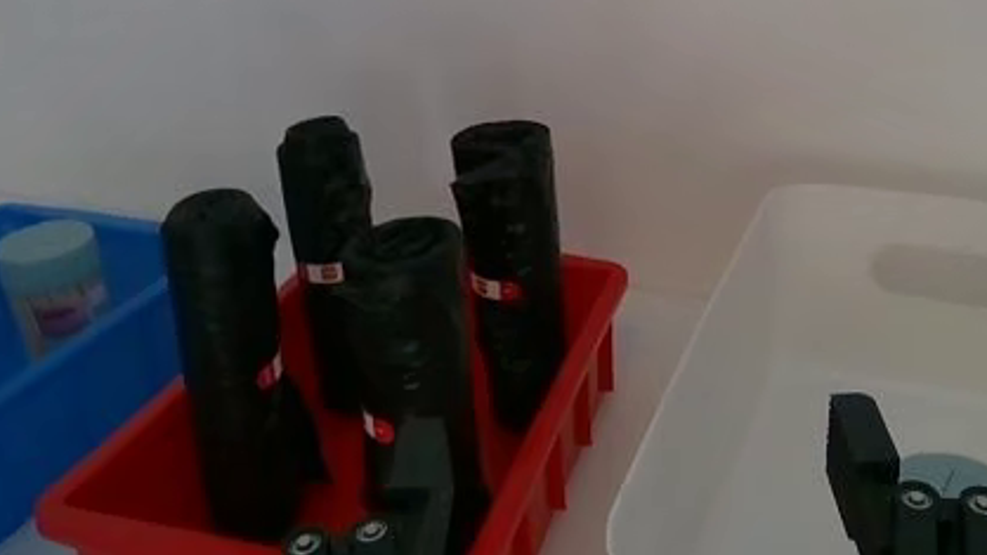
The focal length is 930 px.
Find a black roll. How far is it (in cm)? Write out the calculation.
Pixel: (251, 421)
Edges: (184, 377), (279, 358)
Size in pixels = √((279 - 184)² + (377 - 358)²) = 97 px
Real size ≈ 3.7 cm
Distance from the camera = focal length × real size / size in pixels = 930 × 3.7 / 97 = 35.5 cm
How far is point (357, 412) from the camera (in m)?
0.49
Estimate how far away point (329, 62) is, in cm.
63.0
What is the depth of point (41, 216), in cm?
57.2
